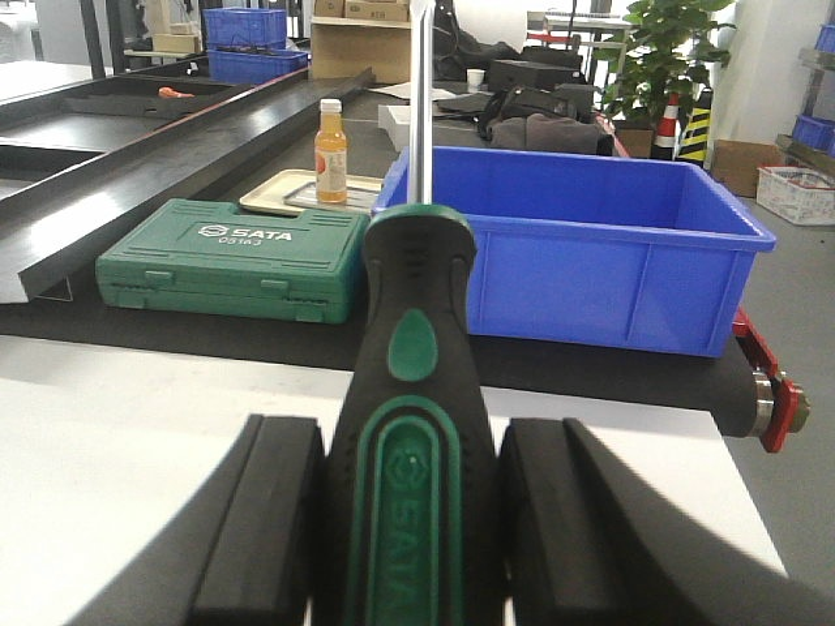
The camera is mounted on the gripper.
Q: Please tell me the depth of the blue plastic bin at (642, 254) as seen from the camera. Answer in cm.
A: roughly 77.7 cm
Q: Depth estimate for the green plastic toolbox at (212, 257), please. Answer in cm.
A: roughly 88.3 cm
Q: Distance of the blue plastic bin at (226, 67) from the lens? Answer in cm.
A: roughly 317.4 cm
